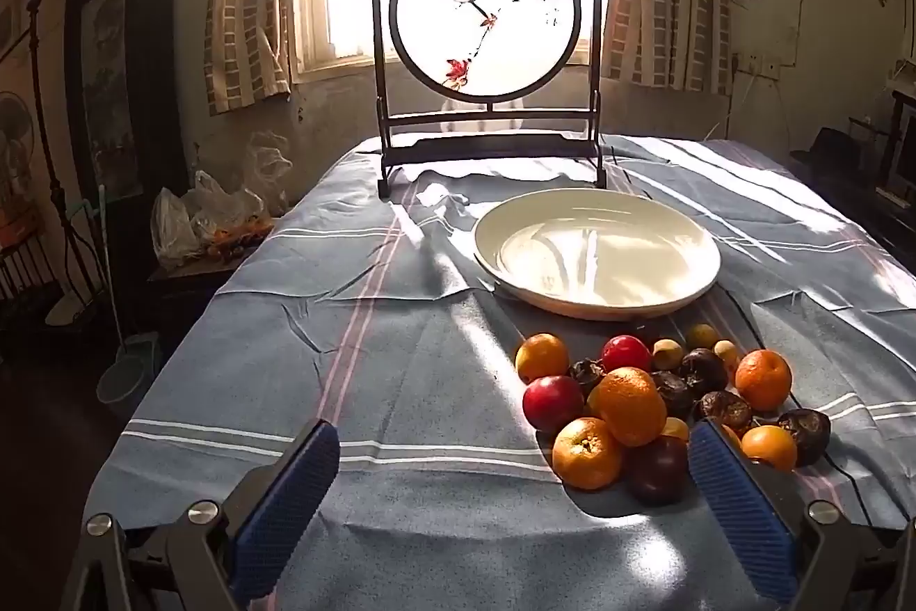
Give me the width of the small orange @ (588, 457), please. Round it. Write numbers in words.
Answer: Four centimetres.
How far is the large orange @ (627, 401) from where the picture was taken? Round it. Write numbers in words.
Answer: Twenty-two centimetres.
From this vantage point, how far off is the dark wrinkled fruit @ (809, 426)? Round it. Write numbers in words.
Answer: Twenty-four centimetres.
